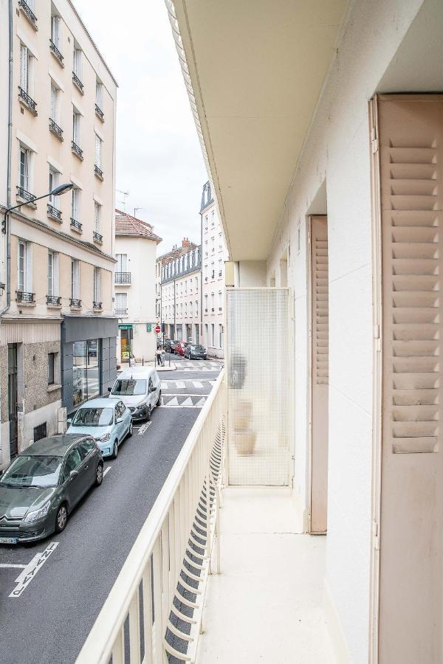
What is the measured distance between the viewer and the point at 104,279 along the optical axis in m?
18.8

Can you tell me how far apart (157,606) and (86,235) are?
16419 mm

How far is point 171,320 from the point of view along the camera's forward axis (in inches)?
2213

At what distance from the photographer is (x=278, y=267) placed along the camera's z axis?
23.7 feet

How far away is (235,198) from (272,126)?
6.56ft

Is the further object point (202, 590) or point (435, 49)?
point (202, 590)

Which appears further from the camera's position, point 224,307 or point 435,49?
point 224,307

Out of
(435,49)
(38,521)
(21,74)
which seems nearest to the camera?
(435,49)

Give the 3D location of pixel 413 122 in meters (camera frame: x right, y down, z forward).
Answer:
(0.87, -0.95, 1.90)

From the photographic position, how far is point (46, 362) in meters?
12.9

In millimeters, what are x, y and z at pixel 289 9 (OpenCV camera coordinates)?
(333, -1586, 2062)

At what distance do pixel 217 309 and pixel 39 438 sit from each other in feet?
88.8

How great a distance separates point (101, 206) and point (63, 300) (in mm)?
5781

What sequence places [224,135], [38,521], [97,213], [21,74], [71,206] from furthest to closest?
[97,213]
[71,206]
[21,74]
[38,521]
[224,135]

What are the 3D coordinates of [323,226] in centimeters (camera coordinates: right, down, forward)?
(98, -102, 405)

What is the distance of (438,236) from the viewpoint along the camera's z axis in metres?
1.87

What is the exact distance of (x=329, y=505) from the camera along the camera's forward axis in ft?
9.32

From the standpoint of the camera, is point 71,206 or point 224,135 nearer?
point 224,135

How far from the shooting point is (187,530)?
2338 millimetres

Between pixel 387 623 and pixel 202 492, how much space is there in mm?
1453

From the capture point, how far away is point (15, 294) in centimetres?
1128

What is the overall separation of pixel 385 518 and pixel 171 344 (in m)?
43.6

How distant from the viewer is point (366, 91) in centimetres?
199
